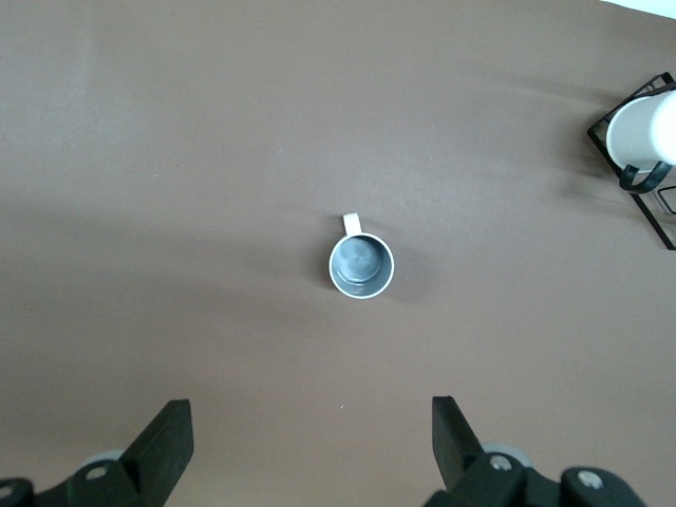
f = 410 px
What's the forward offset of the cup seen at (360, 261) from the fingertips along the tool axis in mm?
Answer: 444 mm
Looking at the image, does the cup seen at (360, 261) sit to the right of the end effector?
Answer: yes
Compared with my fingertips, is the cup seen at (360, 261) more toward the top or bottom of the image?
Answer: top
